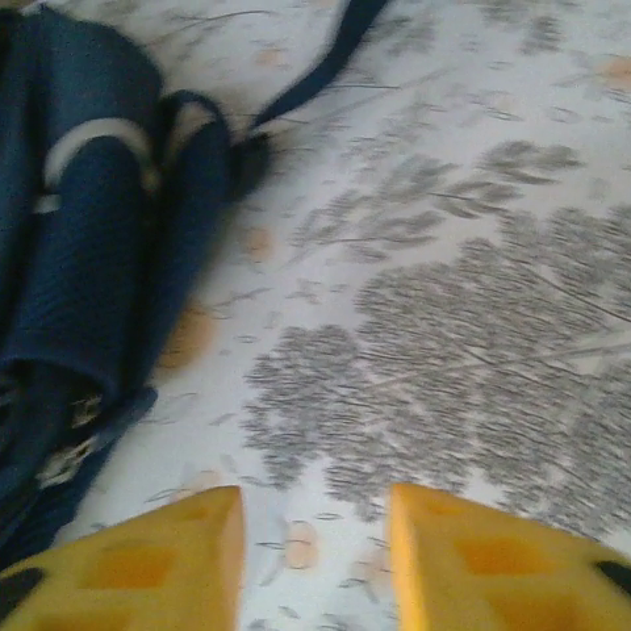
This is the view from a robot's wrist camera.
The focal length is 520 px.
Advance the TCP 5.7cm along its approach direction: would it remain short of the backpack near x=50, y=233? Yes
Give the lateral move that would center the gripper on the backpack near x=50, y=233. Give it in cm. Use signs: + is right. -8.6
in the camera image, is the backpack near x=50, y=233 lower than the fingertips No
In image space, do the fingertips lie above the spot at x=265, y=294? No
